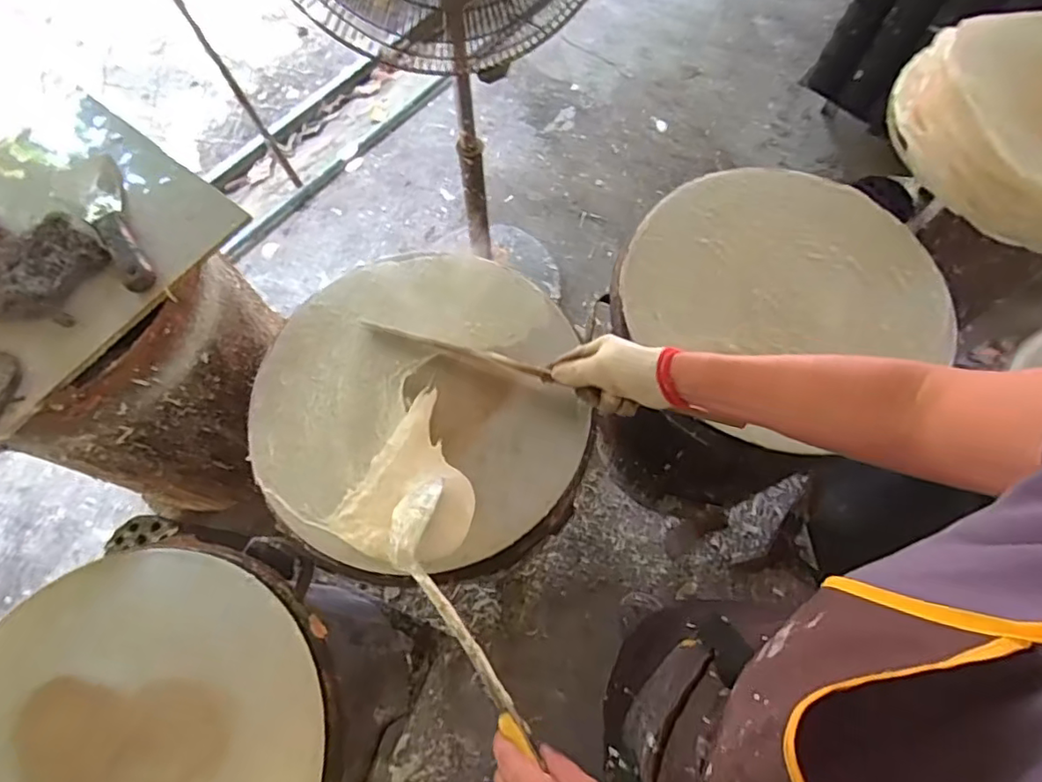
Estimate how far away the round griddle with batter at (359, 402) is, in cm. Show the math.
Endpoints: (247, 417), (592, 417)
True span ≈ 40.0 cm
Apparent span = 592 − 247 = 345 px
Focal length ≈ 570 px
Distance from the camera = focal length × true span / apparent span = 570 × 40.0 / 345 = 66.1 cm
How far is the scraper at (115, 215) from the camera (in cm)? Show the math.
Endpoints: (95, 158), (142, 293)
True span ≈ 16.2 cm
Apparent span = √((142 − 95)² + (293 − 158)²) = 143 px
Distance from the camera = focal length × true span / apparent span = 570 × 16.2 / 143 = 64.6 cm
